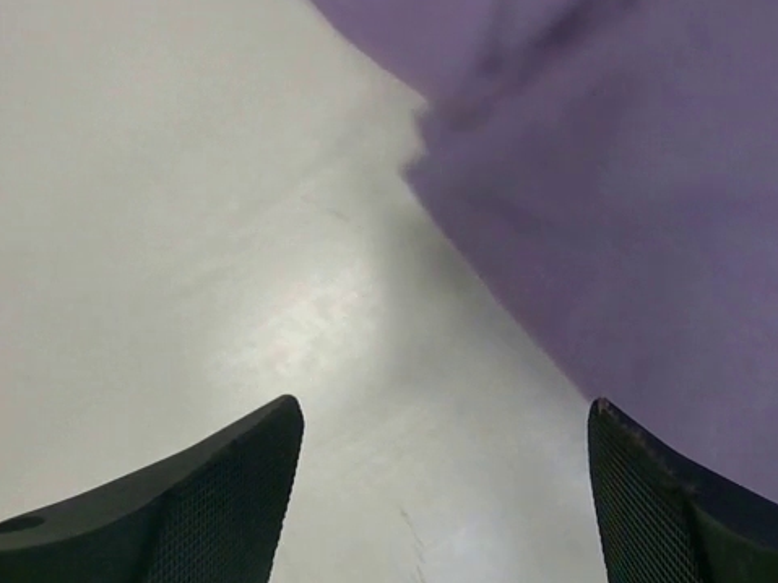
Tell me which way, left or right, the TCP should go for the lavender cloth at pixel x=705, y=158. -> Right.
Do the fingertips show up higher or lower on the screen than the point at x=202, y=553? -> Higher.
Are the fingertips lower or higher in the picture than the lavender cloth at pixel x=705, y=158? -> Lower.
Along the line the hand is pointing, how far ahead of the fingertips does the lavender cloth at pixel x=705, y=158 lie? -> 0.093 m.
